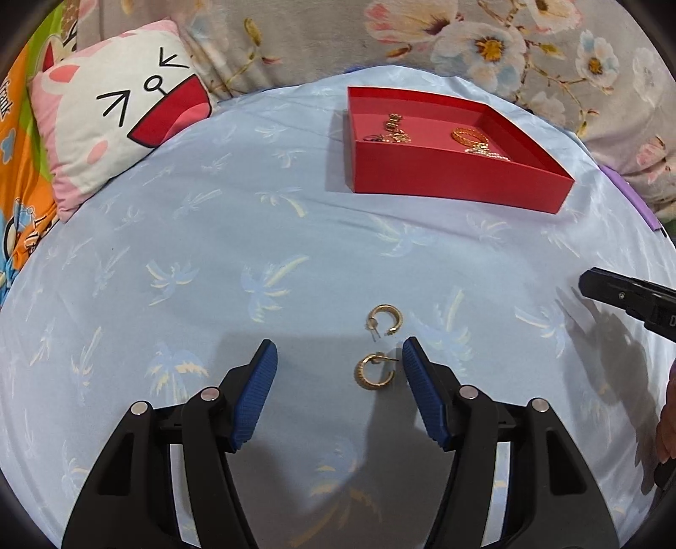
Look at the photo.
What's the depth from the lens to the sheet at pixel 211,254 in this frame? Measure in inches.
6.6 in.
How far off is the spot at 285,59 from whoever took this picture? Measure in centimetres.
38.2 cm.
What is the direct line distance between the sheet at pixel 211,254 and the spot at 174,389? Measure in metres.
0.097 m.
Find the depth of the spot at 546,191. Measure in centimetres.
19.2 cm.
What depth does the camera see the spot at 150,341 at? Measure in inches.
4.9 in.
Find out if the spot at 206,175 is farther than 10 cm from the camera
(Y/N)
Y.
